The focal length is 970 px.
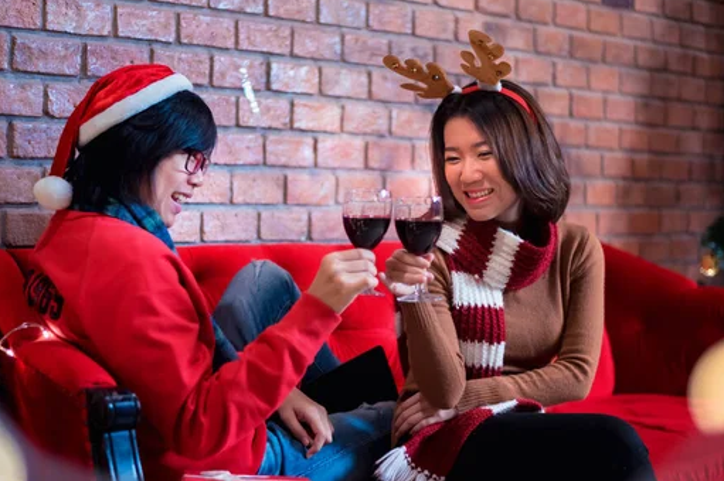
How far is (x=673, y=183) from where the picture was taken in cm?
382

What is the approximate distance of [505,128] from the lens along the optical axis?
2035 millimetres

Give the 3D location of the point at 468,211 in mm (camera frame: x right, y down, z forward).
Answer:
(227, -62, 2080)

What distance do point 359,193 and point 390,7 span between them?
52.4 inches

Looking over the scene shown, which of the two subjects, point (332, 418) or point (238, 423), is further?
point (332, 418)

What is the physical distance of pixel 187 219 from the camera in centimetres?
244

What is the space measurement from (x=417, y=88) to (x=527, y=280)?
0.50 metres

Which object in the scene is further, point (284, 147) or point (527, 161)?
point (284, 147)

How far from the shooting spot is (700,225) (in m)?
3.94

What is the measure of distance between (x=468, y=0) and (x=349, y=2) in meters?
0.48

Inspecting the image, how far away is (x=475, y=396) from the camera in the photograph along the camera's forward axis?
1.92 metres

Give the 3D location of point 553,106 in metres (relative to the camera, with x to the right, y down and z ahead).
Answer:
(0.65, -0.45, 3.29)

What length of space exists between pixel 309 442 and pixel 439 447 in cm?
26

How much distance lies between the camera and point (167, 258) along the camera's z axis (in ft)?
4.94

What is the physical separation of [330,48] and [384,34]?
0.21 metres

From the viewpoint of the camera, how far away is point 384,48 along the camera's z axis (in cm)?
281

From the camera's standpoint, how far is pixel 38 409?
1575mm

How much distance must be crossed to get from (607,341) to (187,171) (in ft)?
5.34

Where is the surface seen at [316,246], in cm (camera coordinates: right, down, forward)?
(-11, 2, 246)

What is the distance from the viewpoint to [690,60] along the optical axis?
385cm

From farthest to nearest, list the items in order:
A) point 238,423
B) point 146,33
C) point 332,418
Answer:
point 146,33 > point 332,418 > point 238,423

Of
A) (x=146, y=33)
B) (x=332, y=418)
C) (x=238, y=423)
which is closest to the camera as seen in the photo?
(x=238, y=423)

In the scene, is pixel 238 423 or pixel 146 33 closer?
pixel 238 423
